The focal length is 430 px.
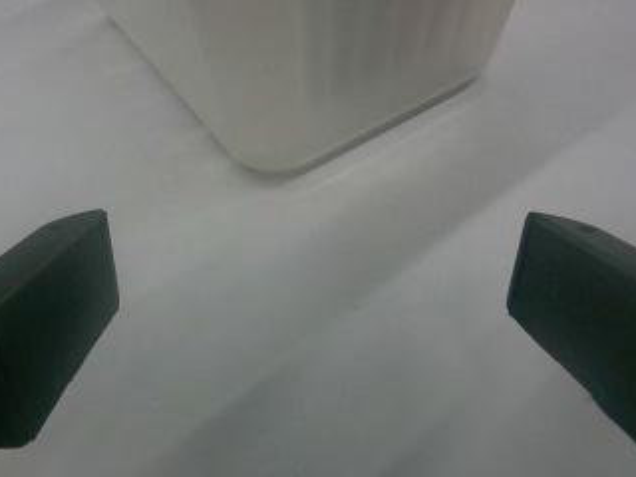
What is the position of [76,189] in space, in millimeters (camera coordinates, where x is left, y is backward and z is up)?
(106, -181, 21)

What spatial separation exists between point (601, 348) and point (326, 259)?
0.09 metres

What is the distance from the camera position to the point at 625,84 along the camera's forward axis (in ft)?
0.69

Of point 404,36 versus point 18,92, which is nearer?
point 404,36

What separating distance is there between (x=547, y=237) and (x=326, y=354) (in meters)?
0.07

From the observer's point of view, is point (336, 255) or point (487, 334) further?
point (336, 255)

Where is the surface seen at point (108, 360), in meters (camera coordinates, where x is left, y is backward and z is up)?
(0.066, -0.131, -0.039)

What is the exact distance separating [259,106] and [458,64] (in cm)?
9.3

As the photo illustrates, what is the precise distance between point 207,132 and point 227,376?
121 millimetres

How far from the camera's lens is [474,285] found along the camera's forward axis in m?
0.14

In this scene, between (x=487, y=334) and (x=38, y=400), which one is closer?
(x=38, y=400)

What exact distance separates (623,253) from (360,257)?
8.7 cm

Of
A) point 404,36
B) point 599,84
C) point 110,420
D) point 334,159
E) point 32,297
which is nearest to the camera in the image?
point 32,297

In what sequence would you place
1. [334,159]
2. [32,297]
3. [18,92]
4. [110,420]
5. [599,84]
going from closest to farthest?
1. [32,297]
2. [110,420]
3. [334,159]
4. [599,84]
5. [18,92]

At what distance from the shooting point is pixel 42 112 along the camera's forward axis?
220mm

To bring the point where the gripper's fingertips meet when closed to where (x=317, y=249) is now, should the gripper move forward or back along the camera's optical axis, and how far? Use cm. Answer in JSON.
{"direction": "forward", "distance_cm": 4.5}

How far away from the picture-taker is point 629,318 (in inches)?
2.66

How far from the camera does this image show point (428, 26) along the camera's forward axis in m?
0.15

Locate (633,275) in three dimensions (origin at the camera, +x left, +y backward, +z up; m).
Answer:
(-0.046, -0.068, -0.005)

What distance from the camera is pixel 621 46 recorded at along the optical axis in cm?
23.2

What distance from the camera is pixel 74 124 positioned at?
212 millimetres

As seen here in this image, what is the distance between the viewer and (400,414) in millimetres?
120

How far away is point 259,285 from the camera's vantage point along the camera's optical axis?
5.81 inches

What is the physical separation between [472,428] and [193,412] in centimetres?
7.6

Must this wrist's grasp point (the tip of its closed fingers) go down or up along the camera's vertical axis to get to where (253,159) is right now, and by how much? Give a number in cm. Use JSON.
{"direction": "up", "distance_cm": 3.3}

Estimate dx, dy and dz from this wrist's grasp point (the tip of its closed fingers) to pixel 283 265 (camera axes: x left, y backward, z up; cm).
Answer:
(1.3, -4.0, -0.7)

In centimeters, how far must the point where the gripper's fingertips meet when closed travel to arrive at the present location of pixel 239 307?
4.6
